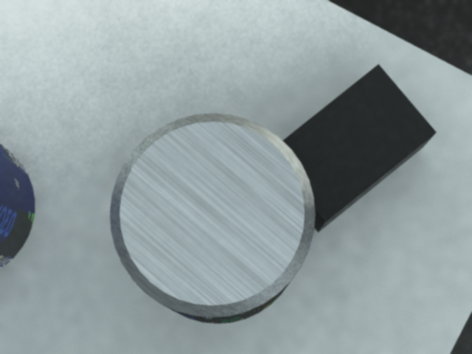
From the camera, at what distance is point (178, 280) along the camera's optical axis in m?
0.40

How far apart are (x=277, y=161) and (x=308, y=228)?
26mm

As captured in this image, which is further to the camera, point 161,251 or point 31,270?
point 31,270

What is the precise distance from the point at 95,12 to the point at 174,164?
0.15 m

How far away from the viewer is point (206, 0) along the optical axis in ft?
1.73

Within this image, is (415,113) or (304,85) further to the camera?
(304,85)

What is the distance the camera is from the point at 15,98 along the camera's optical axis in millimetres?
519

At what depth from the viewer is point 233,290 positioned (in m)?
0.40

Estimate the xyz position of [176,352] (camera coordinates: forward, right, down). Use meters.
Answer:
(0.501, -0.027, 0.078)

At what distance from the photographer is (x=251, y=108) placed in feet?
1.70

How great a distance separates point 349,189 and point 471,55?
0.823 ft

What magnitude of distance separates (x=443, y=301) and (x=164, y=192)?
0.542ft

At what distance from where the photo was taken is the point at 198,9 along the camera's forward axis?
52.5 cm

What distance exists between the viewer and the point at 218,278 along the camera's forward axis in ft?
1.30

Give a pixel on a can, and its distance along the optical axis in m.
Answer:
[212,217], 0.400 m

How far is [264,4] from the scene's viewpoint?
526mm

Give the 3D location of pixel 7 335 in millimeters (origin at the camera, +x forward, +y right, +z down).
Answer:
(503, -103, 71)

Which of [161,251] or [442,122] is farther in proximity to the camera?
[442,122]
